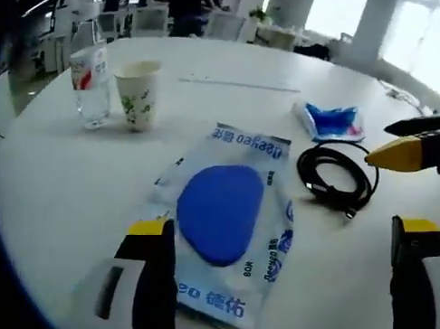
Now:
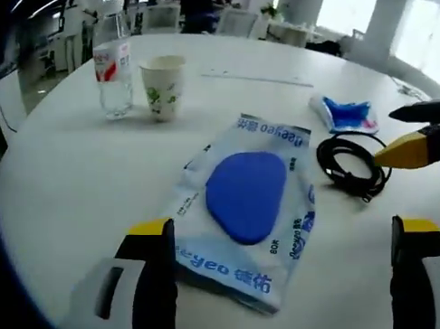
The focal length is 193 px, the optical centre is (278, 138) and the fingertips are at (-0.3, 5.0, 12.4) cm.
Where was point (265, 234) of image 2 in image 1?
[239, 254]
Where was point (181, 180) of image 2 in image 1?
[152, 196]
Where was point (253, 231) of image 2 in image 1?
[227, 252]
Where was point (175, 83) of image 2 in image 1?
[148, 91]
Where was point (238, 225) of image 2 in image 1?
[210, 245]
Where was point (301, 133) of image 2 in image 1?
[280, 144]
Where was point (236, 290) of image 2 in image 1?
[207, 315]
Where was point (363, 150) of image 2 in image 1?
[348, 160]
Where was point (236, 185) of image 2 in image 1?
[209, 202]
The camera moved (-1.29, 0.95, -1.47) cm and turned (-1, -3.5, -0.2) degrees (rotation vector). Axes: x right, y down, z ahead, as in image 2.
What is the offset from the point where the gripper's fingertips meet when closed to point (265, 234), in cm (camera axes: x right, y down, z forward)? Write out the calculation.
In image 1: (239, 254)
Lens distortion: too large to triangulate
Estimated depth ≈ 14.5 cm
Right of the camera ≈ -1.0 cm
Down from the camera ≈ 8.0 cm
From the fingertips = (right, down, depth) − fingertips = (-1.0, 8.0, 14.5) − (-0.3, 5.0, 12.4) = (-0.7, 3.0, 2.1) cm
Is that point where the fingertips would close? no
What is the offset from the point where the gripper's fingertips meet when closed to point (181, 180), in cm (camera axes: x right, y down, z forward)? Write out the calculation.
In image 1: (152, 196)
Lens distortion: too large to triangulate
Estimated depth ≈ 16.3 cm
Right of the camera ≈ -9.2 cm
Down from the camera ≈ 4.0 cm
From the fingertips = (right, down, depth) − fingertips = (-9.2, 4.0, 16.3) − (-0.3, 5.0, 12.4) = (-8.9, -1.0, 3.9) cm
Is that point where the fingertips would close? no
